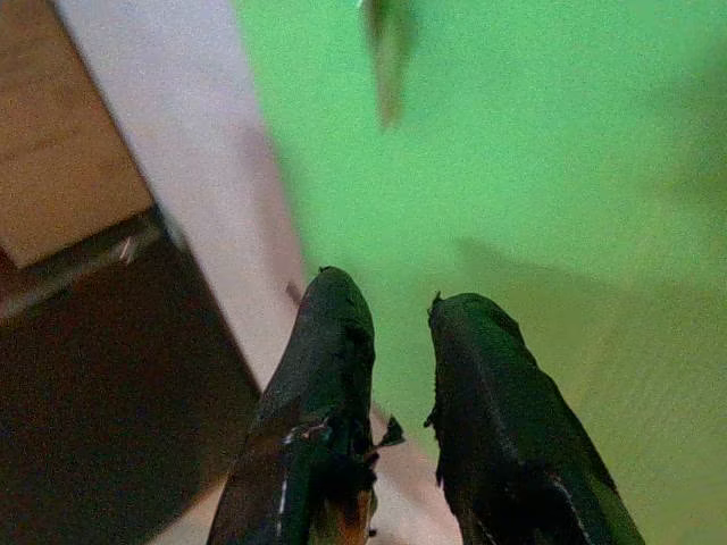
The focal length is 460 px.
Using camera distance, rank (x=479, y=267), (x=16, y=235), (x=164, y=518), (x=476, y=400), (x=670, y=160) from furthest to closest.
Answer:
(x=164, y=518) → (x=16, y=235) → (x=479, y=267) → (x=670, y=160) → (x=476, y=400)

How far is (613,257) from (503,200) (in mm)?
32

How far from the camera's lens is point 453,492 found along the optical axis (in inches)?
2.95

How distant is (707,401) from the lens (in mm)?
113

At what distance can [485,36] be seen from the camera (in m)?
0.106

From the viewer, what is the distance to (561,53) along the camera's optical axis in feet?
0.311

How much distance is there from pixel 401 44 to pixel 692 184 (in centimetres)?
7.9

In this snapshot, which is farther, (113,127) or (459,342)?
(113,127)

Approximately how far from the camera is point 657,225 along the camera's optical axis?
0.322ft

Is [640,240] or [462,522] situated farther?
[640,240]

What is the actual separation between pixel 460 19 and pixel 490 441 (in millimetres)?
95

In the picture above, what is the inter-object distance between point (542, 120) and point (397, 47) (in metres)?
0.047

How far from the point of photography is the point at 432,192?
14.9 cm

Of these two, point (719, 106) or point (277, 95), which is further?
point (277, 95)

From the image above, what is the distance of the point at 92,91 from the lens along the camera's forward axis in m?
0.488

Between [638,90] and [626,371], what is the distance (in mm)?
77

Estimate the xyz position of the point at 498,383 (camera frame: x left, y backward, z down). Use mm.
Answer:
(-20, -67, 17)

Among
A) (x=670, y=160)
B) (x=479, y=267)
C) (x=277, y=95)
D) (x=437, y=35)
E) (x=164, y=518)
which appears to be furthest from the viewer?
(x=164, y=518)

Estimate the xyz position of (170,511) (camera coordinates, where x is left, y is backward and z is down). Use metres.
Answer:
(0.358, -0.860, 0.456)

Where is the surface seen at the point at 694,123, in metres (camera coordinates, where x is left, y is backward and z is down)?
(-0.060, -0.083, -0.026)

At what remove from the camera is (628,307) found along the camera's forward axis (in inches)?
4.51

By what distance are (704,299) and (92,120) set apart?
57.1 cm

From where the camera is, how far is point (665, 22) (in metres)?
0.079
